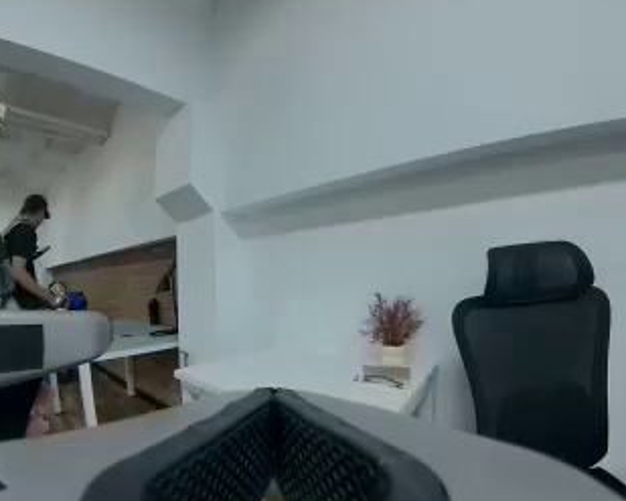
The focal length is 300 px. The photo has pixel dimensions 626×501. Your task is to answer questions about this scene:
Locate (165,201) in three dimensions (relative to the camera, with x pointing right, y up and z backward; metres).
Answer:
(-0.869, 0.285, -1.661)

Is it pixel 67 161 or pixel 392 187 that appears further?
pixel 67 161

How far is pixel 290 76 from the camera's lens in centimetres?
134.7

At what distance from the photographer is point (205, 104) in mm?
1584

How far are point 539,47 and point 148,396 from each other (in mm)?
3428

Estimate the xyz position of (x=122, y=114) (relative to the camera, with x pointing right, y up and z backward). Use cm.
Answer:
(-198.1, 142.5, -267.3)

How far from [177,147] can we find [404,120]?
121.8 centimetres

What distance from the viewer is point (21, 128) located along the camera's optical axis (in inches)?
108.31

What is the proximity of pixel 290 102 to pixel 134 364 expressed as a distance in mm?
2742

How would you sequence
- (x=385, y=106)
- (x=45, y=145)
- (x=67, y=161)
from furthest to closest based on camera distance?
(x=67, y=161)
(x=45, y=145)
(x=385, y=106)

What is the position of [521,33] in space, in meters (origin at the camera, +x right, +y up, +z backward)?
(0.725, 0.718, -0.802)

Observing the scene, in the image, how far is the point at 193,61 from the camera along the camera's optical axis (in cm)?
159.5

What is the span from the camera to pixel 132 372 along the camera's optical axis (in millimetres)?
2596

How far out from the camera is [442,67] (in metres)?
0.962

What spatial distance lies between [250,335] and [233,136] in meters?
1.091

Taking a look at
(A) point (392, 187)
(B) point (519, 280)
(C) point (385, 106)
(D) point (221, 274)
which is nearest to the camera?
(B) point (519, 280)

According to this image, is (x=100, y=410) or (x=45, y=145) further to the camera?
(x=45, y=145)

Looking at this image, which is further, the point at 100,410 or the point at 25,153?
the point at 25,153

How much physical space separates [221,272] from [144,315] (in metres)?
1.388

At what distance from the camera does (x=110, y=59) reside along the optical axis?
1.215 meters

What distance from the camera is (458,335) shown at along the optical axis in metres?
0.857

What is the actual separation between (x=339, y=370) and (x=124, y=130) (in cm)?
296.8

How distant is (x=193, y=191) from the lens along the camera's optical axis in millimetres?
1504
